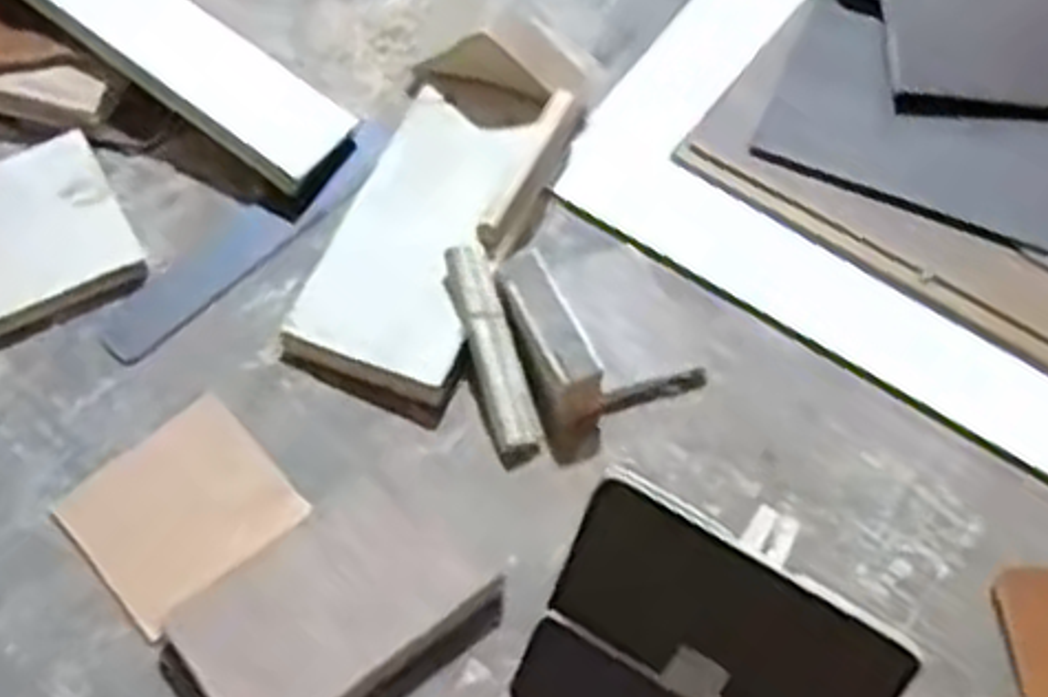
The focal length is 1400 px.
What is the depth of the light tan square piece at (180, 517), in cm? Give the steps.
Opposite edges: (99, 578), (260, 444)
Actual size ~ 7.7 cm
Apparent size = sqrt((260 - 99)**2 + (578 - 444)**2) = 209 px
Distance = focal length * actual size / apparent size = 1400 * 7.7 / 209 = 51.6 cm
